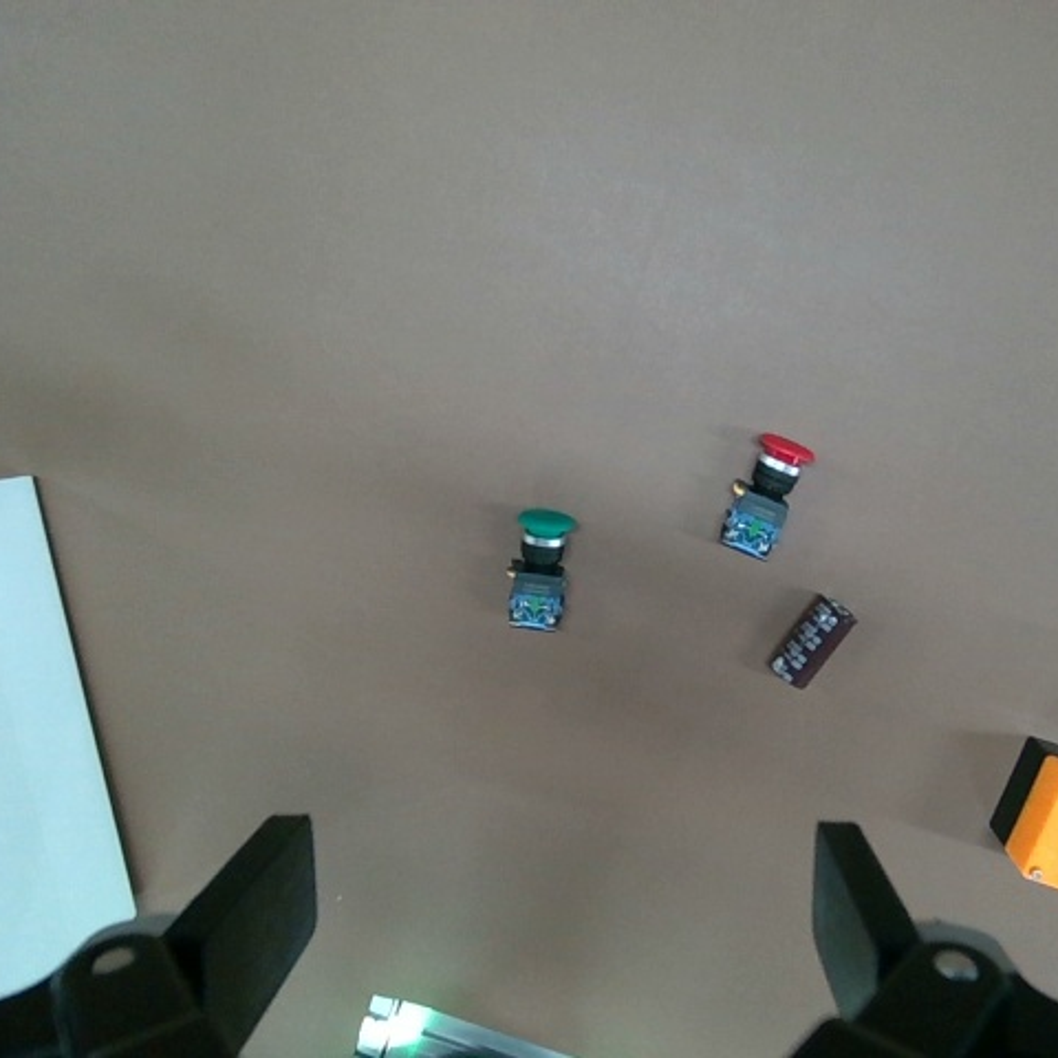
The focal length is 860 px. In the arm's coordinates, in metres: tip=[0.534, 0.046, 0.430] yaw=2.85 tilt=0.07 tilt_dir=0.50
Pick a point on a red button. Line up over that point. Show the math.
Red button: at (770, 497)
Going straight down, the gripper lands at: (639, 512)
Gap right in the image: about 0.087 m
Gap up in the image: about 0.014 m
Image right, in the arm's axes = (cos(yaw), sin(yaw)) = (cos(2.85), sin(2.85)) = (-0.958, 0.287)
Image up, in the arm's axes = (-sin(yaw), cos(yaw)) = (-0.287, -0.958)
Move = gap right * image right + gap up * image up = 0.087 * (-0.958, 0.287) + 0.014 * (-0.287, -0.958) = (-0.087, 0.012) m
New position = tip + move = (0.534, 0.046) + (-0.087, 0.012) = (0.447, 0.058) m
Distance to move = sqrt((-0.087)^2 + 0.012^2) = 0.088 m
Already lined up (within 0.02 m)? 0.088 >= 0.02, so no
